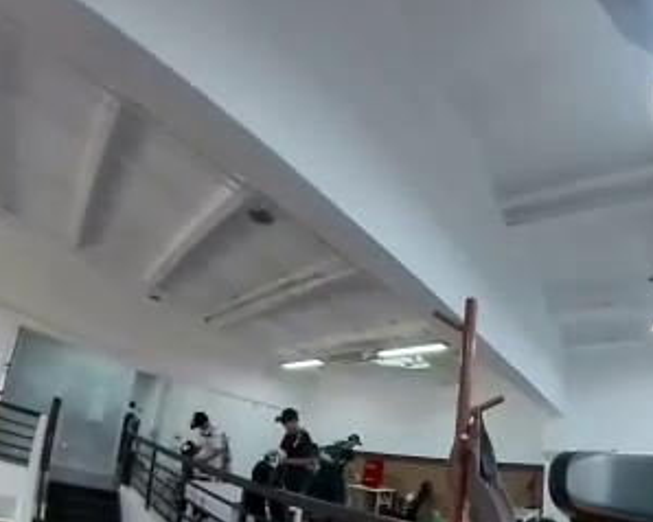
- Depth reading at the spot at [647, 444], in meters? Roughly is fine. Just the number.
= 2.2
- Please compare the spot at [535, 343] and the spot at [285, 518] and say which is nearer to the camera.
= spot at [285, 518]
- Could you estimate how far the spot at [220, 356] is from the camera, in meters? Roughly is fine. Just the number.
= 6.0
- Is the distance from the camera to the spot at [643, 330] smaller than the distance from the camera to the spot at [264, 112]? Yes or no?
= no
